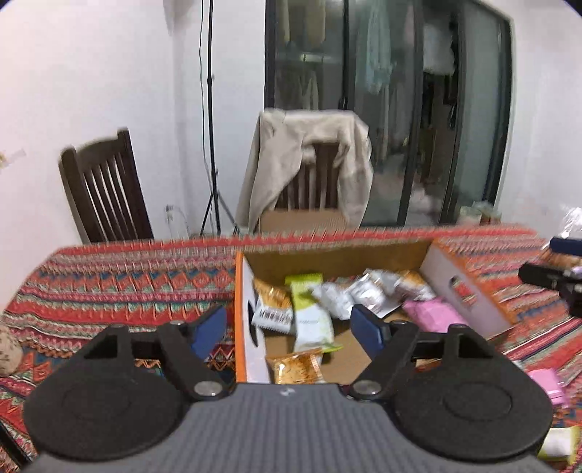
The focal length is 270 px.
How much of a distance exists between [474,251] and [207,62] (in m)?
1.47

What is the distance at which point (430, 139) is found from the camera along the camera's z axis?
3033 millimetres

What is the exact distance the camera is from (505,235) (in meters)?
0.59

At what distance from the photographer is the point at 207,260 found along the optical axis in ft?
1.57

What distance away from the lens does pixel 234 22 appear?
49.44 inches

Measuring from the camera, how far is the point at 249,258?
38.4 centimetres

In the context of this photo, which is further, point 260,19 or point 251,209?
point 260,19

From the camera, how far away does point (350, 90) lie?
1661mm

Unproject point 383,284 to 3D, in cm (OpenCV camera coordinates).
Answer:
(13.4, 5.9, 36.6)

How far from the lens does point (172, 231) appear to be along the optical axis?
4.895 ft

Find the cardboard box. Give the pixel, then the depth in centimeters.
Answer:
[469,291], 32.6 centimeters

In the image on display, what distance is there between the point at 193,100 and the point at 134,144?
0.70 m

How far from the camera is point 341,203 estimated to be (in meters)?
1.23

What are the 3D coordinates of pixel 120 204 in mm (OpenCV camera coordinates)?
(-578, -132, 798)

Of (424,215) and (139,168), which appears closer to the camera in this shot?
(139,168)

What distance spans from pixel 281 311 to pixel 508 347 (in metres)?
0.34

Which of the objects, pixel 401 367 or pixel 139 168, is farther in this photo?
pixel 139 168

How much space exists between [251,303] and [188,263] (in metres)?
0.20
